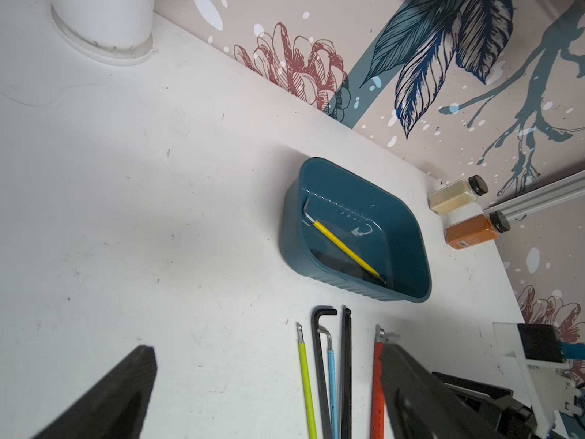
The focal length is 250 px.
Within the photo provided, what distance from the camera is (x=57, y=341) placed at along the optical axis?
0.189 metres

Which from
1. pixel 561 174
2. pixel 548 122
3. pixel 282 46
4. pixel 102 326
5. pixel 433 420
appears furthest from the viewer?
pixel 561 174

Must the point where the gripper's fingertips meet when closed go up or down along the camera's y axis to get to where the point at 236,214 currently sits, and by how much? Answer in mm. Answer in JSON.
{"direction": "up", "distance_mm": 55}

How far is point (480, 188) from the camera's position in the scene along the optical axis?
564mm

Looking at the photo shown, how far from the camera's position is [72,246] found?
21.6cm

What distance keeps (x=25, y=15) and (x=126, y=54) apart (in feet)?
0.382

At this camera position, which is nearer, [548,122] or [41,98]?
[41,98]

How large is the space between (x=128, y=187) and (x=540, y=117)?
833 millimetres

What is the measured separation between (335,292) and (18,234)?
1.197ft

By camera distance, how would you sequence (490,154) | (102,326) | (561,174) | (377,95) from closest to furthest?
(102,326), (377,95), (490,154), (561,174)

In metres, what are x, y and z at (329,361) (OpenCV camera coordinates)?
(0.045, 0.168, 0.323)

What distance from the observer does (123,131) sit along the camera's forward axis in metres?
0.284

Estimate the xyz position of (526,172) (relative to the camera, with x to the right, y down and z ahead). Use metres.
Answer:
(0.641, -0.124, 0.746)

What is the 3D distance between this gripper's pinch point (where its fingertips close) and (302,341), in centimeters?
23.3

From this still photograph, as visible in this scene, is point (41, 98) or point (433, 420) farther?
point (41, 98)

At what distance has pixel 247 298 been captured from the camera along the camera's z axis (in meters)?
0.295

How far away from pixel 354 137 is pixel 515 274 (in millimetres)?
612

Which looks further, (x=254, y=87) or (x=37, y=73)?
(x=254, y=87)

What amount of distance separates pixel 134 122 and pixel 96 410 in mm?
327

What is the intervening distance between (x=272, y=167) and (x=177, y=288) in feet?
0.742

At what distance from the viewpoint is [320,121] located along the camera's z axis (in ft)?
1.747

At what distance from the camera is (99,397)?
63 millimetres

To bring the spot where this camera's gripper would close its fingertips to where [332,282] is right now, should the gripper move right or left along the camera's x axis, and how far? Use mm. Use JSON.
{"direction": "right", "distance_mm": 61}

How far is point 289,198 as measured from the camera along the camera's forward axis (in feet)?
1.161

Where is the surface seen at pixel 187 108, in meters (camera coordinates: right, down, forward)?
(-0.159, -0.155, 0.351)

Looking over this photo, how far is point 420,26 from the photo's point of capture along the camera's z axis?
0.443 metres

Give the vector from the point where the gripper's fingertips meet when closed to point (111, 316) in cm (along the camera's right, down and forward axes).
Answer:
(-15.9, 3.6, 11.9)
